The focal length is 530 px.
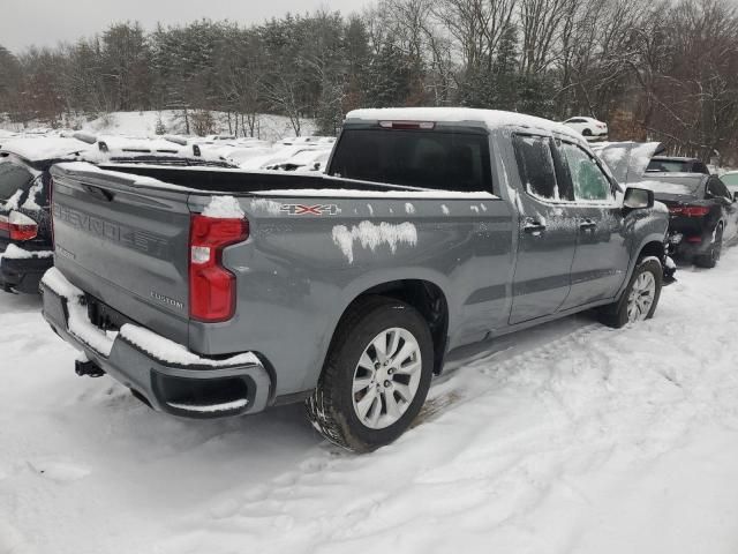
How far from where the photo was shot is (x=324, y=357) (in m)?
2.63

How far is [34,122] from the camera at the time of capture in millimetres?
61625

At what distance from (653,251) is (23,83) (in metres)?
77.0

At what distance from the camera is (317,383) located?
8.96ft

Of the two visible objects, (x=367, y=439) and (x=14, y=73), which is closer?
(x=367, y=439)

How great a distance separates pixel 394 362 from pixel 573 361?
2.04 metres

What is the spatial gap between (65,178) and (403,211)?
76.8 inches

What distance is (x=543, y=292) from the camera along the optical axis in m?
3.97

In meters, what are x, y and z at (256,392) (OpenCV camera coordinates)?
(-0.51, 0.52, 2.37)

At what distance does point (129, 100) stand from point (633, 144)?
68.9m

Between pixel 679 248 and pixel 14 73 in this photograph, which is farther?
pixel 14 73

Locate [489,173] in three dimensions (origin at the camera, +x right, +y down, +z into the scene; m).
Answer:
(0.81, -0.70, 3.54)

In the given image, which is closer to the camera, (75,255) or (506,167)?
(75,255)

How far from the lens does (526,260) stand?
3689mm

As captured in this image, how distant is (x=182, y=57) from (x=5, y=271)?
6613 cm

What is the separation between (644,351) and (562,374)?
1.10 m

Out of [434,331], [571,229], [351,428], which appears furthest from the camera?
[571,229]

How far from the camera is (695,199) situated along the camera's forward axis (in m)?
8.70

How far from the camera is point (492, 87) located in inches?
1479

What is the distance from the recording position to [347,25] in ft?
180

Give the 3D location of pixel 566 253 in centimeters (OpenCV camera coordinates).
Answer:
(153, -18, 407)

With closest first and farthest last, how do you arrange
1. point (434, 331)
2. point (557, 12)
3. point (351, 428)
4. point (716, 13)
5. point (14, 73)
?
point (351, 428)
point (434, 331)
point (716, 13)
point (557, 12)
point (14, 73)

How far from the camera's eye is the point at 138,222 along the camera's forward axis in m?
2.40
